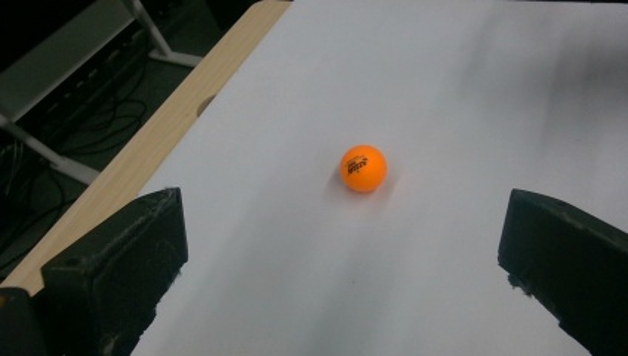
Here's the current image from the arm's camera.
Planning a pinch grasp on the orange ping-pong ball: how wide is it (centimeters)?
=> approximately 3.8 cm
